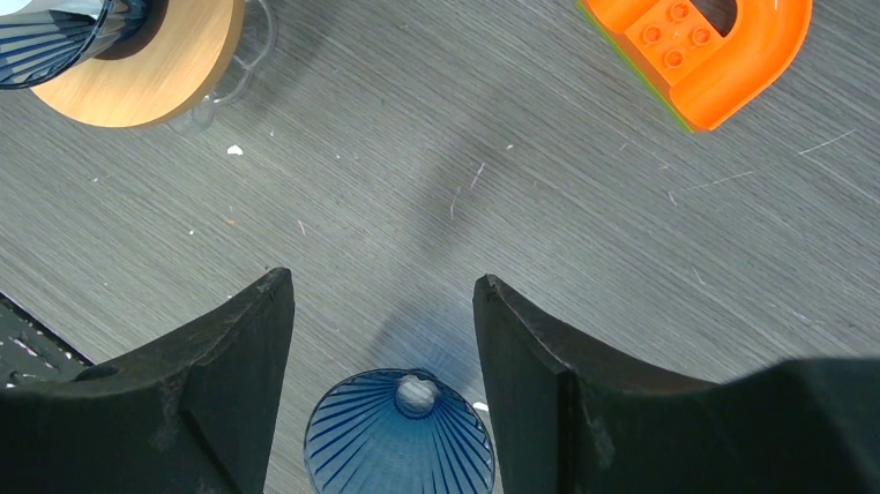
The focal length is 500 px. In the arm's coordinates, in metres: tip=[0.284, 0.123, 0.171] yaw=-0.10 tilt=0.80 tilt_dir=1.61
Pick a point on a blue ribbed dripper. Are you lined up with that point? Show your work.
Blue ribbed dripper: pixel (19, 39)
Spot straight below the gripper: (424, 231)
Gap right in the image: about -0.147 m
Gap up in the image: about 0.087 m
Image right, in the arm's axes = (cos(yaw), sin(yaw)) = (cos(-0.10), sin(-0.10)) = (0.995, -0.100)
Image up, in the arm's axes = (-sin(yaw), cos(yaw)) = (0.100, 0.995)
Move = gap right * image right + gap up * image up = -0.147 * (0.995, -0.100) + 0.087 * (0.100, 0.995) = (-0.138, 0.101) m
Target = tip + move = (0.284, 0.123) + (-0.138, 0.101) = (0.146, 0.224) m
Distance to move = sqrt((-0.138)^2 + 0.101^2) = 0.171 m
Lined up (within 0.02 m)? 0.171 >= 0.02, so no
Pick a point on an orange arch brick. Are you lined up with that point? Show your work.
Orange arch brick: pixel (706, 22)
Spot straight below the gripper: (424, 231)
Gap right in the image: about 0.140 m
Gap up in the image: about 0.108 m
Image right, in the arm's axes = (cos(yaw), sin(yaw)) = (cos(-0.10), sin(-0.10)) = (0.995, -0.100)
Image up, in the arm's axes = (-sin(yaw), cos(yaw)) = (0.100, 0.995)
Move = gap right * image right + gap up * image up = 0.140 * (0.995, -0.100) + 0.108 * (0.100, 0.995) = (0.150, 0.093) m
Target = tip + move = (0.284, 0.123) + (0.150, 0.093) = (0.434, 0.216) m
Distance to move = sqrt(0.150^2 + 0.093^2) = 0.176 m
Lined up (within 0.02 m)? 0.176 >= 0.02, so no
